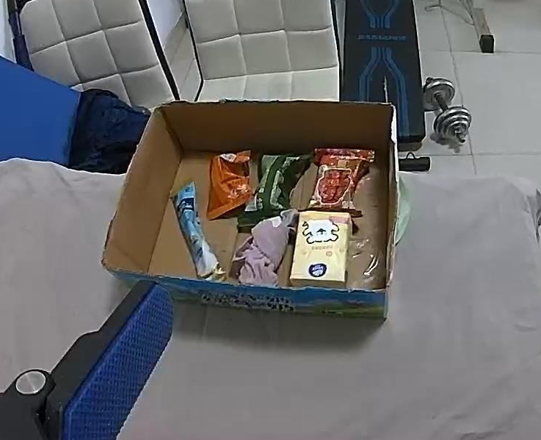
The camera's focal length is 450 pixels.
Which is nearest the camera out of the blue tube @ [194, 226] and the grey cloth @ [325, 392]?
The grey cloth.
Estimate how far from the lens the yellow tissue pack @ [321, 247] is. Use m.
0.530 meters.
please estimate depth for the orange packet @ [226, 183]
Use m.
0.617 meters.
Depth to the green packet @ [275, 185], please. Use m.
0.587 meters.
